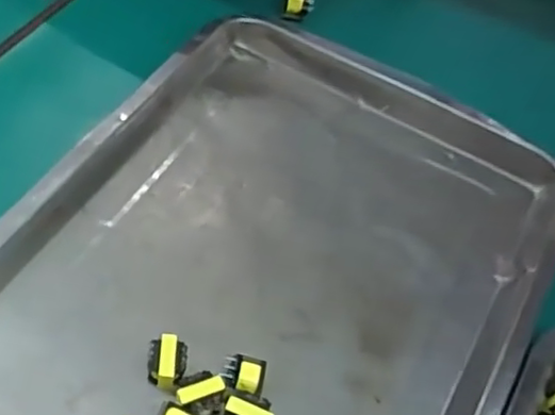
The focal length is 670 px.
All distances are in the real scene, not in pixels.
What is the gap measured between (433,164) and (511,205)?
5.9 cm

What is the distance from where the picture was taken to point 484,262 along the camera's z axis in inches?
17.24

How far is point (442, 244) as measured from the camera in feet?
1.475

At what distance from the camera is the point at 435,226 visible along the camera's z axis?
1.512ft

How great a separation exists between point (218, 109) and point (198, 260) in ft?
0.427

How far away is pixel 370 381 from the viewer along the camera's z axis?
375 millimetres

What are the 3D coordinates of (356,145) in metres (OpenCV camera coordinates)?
(0.055, -0.043, 0.492)

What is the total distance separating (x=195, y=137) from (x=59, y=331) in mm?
174

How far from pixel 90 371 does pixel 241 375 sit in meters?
0.083

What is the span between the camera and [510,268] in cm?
43.0

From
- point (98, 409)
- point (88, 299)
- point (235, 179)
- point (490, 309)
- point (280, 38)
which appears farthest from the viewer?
point (280, 38)

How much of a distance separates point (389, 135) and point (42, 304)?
273mm

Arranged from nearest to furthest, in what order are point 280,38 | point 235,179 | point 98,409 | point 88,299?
point 98,409 → point 88,299 → point 235,179 → point 280,38

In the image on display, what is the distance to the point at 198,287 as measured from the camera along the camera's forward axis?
1.314 ft

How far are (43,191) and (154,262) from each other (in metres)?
0.079

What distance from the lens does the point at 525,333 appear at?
0.385 metres

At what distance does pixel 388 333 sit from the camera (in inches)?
15.71

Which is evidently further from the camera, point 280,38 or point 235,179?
point 280,38

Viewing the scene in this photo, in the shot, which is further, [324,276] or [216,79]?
[216,79]

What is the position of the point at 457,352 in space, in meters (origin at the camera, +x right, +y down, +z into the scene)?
(0.103, 0.084, 0.392)

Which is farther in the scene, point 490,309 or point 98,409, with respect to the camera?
point 490,309

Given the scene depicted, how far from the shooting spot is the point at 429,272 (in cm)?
43.1

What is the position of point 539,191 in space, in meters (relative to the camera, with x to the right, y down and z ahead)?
(0.178, -0.010, 0.488)
